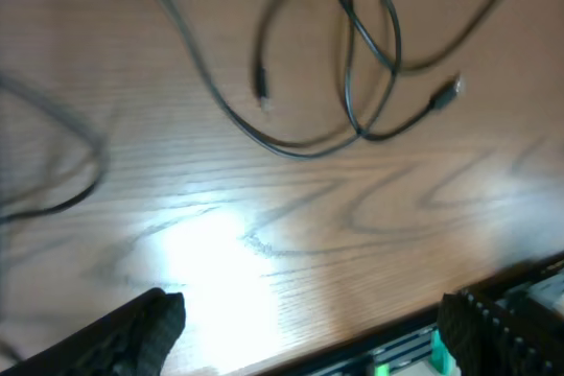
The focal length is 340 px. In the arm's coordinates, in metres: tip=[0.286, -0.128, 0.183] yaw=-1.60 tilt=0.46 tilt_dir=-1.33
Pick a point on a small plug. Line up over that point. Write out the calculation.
Small plug: at (451, 88)
Where the gripper would land: (204, 156)
Offset right in the picture ≈ 0.233 m
Offset up in the picture ≈ 0.048 m
Picture right, in the arm's axes = (cos(yaw), sin(yaw)) = (cos(-1.60), sin(-1.60)) = (-0.029, -1.000)
Picture up, in the arm's axes = (-sin(yaw), cos(yaw)) = (1.000, -0.029)
Move = offset right · picture right + offset up · picture up = 0.233 · (-0.029, -1.000) + 0.048 · (1.000, -0.029) = (0.041, -0.234) m
Goal = tip + move = (0.286, -0.128) + (0.041, -0.234) = (0.327, -0.362) m
Length of the move = √(0.041² + (-0.234)²) = 0.238 m
Lined up before moving (within 0.02 m)? 0.238 ≥ 0.02, so no
